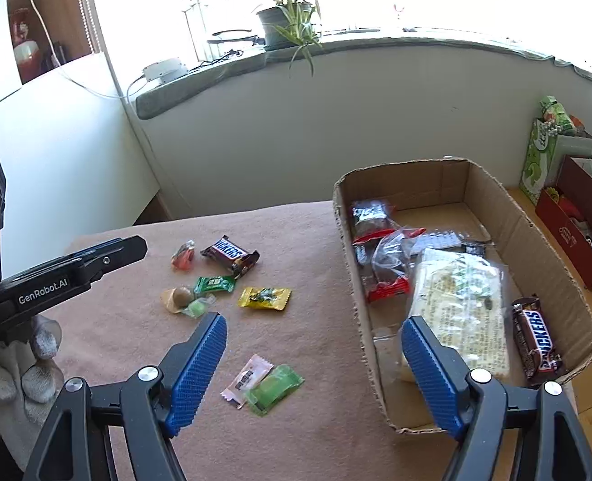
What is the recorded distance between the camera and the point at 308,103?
62.3cm

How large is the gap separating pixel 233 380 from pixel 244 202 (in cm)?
68.2

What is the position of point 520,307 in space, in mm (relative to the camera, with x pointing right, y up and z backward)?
(187, -55, -173)

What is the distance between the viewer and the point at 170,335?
0.26 m

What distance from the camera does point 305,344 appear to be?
22.8 centimetres

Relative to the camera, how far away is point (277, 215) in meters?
0.37

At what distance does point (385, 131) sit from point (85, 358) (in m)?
0.76

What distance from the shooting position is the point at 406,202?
12.36 inches

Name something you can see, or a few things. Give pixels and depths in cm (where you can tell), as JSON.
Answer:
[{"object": "yellow candy", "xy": [264, 298], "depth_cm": 26.3}, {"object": "green candy", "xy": [214, 285], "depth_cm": 29.4}, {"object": "red jelly cup", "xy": [183, 255], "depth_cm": 33.1}, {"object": "cardboard box", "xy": [536, 239], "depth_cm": 17.5}, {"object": "green carton", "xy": [545, 148]}, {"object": "green packet", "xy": [264, 385], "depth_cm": 20.2}]

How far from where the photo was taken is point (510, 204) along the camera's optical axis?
0.21 meters

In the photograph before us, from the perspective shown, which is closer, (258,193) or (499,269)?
(499,269)

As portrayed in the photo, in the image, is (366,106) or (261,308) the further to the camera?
(366,106)

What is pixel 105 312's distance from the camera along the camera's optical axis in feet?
1.00

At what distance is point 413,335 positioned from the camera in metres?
0.10

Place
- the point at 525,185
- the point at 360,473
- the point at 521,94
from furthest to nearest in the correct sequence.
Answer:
the point at 525,185
the point at 521,94
the point at 360,473

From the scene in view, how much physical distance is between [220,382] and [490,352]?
0.21 metres

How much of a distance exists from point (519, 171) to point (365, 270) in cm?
77.7

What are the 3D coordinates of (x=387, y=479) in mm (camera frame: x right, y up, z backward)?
(59, -161, -129)
